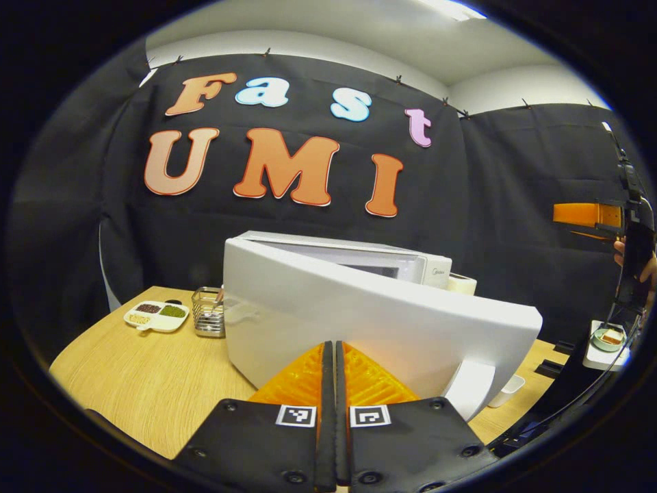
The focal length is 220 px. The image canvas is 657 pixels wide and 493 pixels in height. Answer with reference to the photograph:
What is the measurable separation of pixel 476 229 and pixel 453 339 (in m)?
1.19

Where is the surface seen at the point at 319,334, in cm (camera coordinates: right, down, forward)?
(-0.7, 7.9, 16.1)

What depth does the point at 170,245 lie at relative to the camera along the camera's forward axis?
0.70 m

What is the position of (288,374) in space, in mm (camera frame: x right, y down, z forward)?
(-21, 77, 97)

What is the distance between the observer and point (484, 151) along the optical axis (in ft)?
3.17

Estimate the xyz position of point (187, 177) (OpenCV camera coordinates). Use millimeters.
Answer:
(-537, -303, 670)

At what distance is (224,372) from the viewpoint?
28.9cm

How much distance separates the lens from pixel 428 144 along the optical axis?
0.94 meters

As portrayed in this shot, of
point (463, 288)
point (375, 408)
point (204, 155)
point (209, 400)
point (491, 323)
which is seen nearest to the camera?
point (375, 408)

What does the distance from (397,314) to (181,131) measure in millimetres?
1008

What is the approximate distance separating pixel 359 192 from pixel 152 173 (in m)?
0.88

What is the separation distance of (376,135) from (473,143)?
757 millimetres

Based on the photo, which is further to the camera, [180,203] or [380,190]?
[380,190]

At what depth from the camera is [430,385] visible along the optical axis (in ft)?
0.34

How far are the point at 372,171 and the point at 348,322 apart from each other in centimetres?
84.5

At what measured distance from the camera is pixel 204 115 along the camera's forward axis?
0.64 metres

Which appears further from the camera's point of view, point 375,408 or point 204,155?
point 204,155

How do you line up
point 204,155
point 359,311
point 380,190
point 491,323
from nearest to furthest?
point 491,323 < point 359,311 < point 204,155 < point 380,190

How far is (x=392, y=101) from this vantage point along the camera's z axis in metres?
0.86

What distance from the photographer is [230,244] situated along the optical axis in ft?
0.87

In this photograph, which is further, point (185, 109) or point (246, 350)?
point (185, 109)

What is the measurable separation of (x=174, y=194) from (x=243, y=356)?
0.75m

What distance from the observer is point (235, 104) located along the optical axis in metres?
0.67
